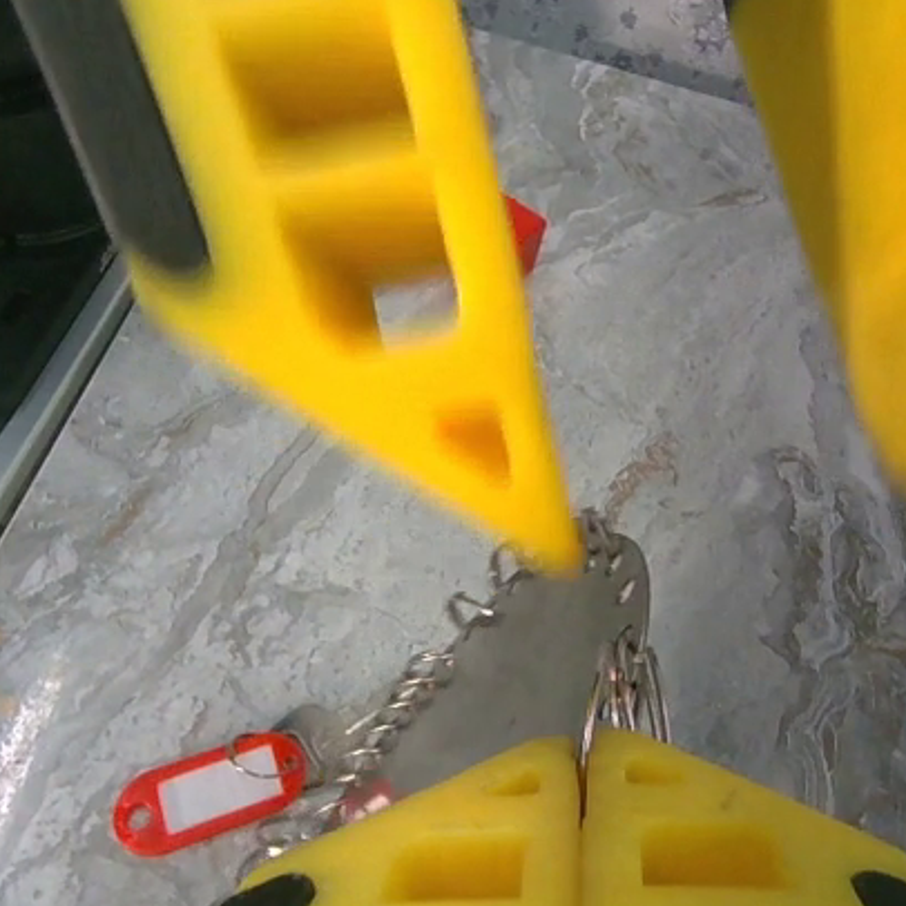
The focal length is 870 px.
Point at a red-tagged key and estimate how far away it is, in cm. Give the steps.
Location: (190, 800)
Edges: (195, 755), (222, 831)
Span in the image = √((222 - 195)² + (831 - 755)²) = 81 px
Physical span ≈ 2.2 cm
Depth = focal length · physical span / span in the image = 870 · 2.2 / 81 = 23.6 cm
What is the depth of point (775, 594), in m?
0.327
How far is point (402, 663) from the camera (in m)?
0.273
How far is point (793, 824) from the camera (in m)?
0.071
